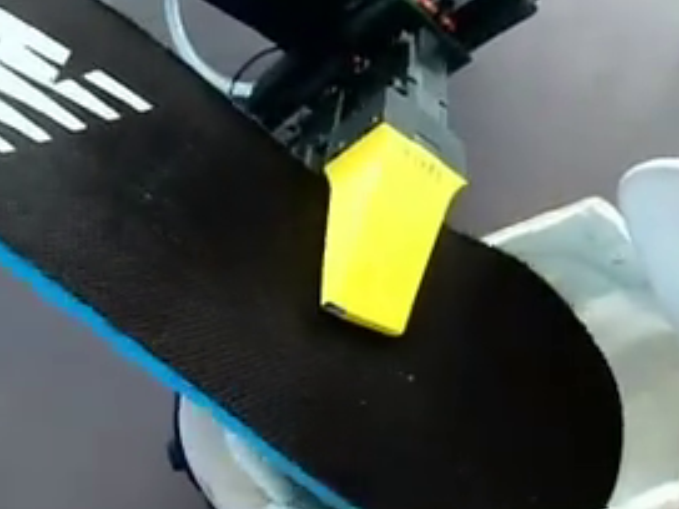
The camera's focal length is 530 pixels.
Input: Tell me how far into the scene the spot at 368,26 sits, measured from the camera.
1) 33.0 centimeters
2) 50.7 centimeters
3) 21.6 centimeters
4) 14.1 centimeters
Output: 4) 14.1 centimeters
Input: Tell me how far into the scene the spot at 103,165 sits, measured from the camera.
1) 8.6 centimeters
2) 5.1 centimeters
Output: 1) 8.6 centimeters
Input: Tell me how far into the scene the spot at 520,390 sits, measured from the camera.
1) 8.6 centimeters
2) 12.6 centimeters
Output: 2) 12.6 centimeters
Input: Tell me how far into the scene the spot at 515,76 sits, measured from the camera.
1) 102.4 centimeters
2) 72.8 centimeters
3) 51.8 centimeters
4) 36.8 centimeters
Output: 4) 36.8 centimeters
